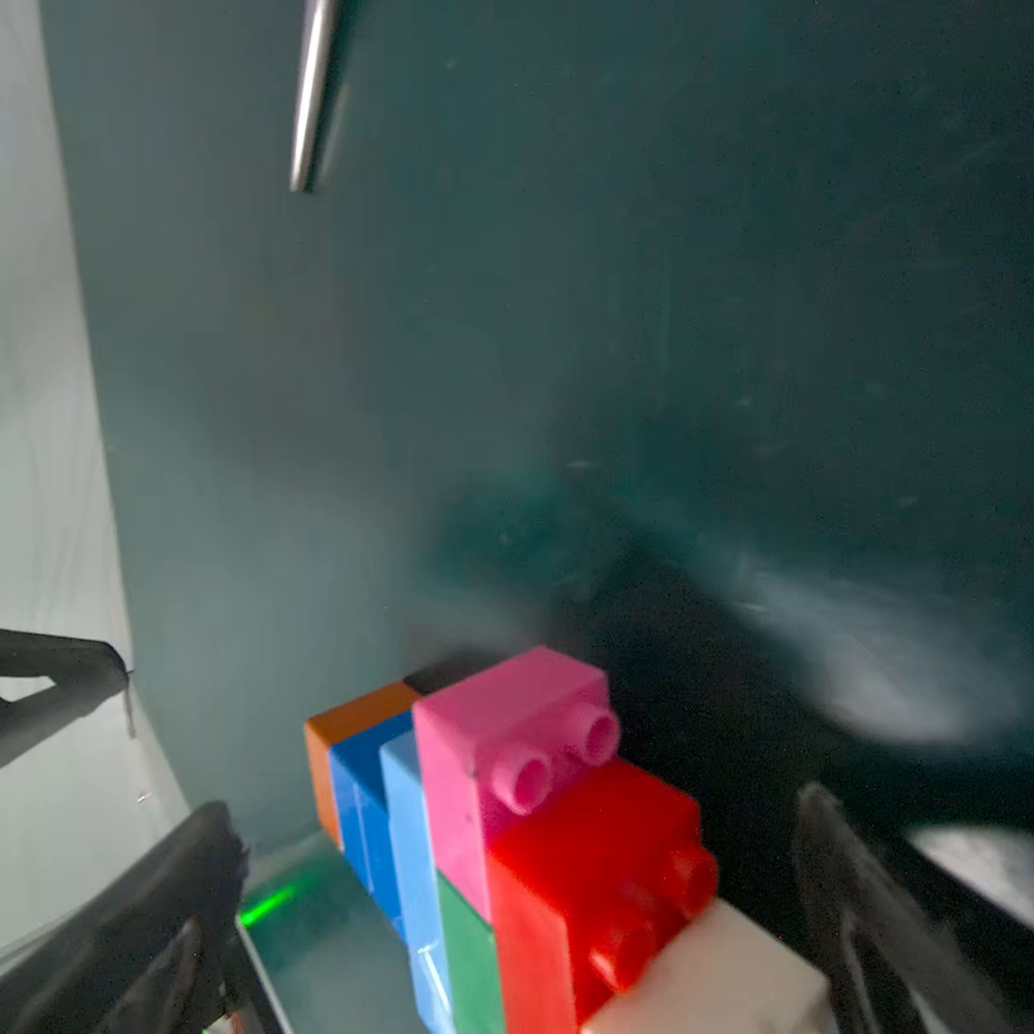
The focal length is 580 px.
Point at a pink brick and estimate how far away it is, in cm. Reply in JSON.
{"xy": [520, 726], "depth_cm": 9.6}
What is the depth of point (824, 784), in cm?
9.6
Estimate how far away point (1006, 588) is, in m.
0.07
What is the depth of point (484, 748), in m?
0.09
